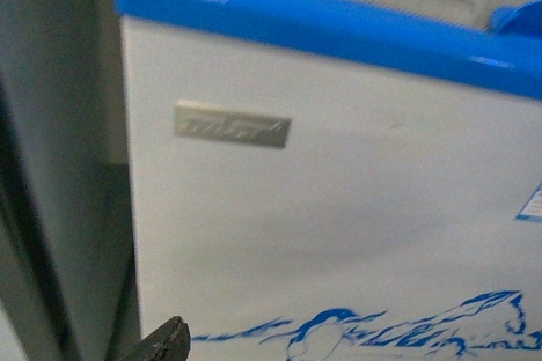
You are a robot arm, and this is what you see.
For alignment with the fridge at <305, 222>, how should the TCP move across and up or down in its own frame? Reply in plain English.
In gripper coordinates, pointing the fingers straight at the fridge at <305, 222> calls for a shift of 2.4 cm to the left and 9.9 cm down.
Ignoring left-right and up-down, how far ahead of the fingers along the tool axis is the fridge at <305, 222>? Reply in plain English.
The fingertips would draw level with the fridge at <305, 222> after a forward move of 24.1 cm.
